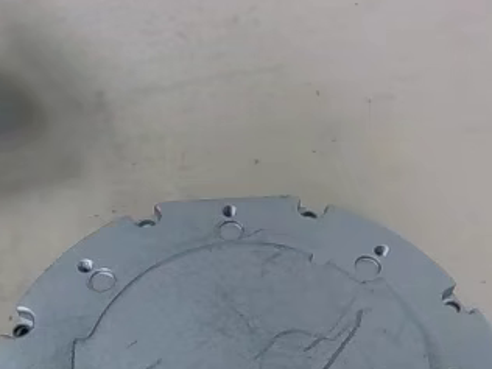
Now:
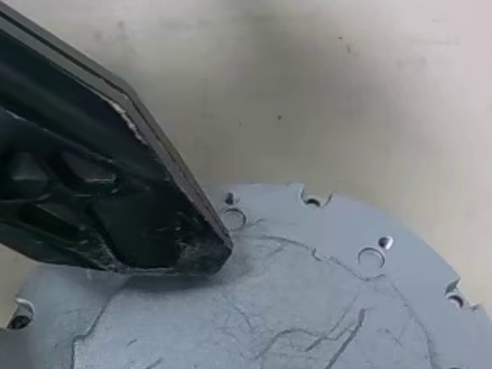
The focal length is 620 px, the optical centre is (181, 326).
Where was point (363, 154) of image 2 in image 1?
[340, 185]
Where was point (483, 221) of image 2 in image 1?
[466, 235]
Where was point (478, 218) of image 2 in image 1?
[461, 233]
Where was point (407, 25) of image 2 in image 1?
[370, 66]
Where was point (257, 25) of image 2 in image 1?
[228, 81]
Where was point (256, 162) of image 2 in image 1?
hidden
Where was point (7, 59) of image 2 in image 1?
moved
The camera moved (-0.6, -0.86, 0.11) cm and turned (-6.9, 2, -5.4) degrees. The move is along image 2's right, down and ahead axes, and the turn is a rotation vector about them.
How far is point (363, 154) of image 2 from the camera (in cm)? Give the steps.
Same point in image 1: (340, 185)
Lens distortion: small
Without the rotation = (340, 185) rotated by (6.9, -2, 5.4) degrees = (339, 121)
Disparity in y = 121 - 154 = -33 px
Pixels from centre = 121 - 326 = -205 px
Depth = (focal length * move down - pixels from centre * move ahead) / disparity = (620 * (-0.86) - (-205) * 0.11) / (-33) = (-533.2 - (-22.55)) / (-33) = -510.65 / (-33) = 15.5 cm
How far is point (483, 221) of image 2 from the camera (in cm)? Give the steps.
Same point in image 1: (466, 235)
Lens distortion: small
Without the rotation = (466, 235) rotated by (6.9, -2, 5.4) degrees = (457, 186)
Disparity in y = 186 - 221 = -35 px
Pixels from centre = 186 - 326 = -140 px
Depth = (focal length * move down - pixels from centre * move ahead) / disparity = (620 * (-0.86) - (-140) * 0.11) / (-35) = (-533.2 - (-15.4)) / (-35) = -517.8 / (-35) = 14.8 cm
